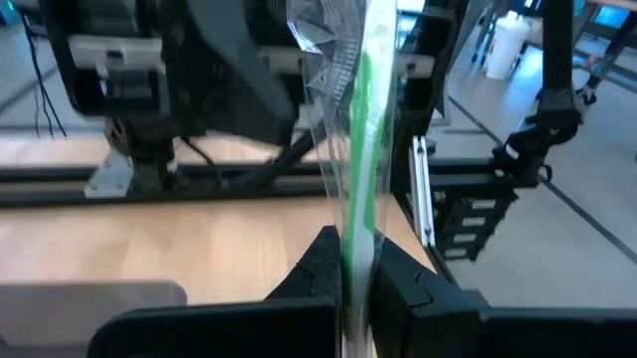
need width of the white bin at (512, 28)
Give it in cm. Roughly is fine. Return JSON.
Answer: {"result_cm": 30}
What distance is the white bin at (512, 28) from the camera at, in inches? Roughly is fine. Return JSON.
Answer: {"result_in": 134}
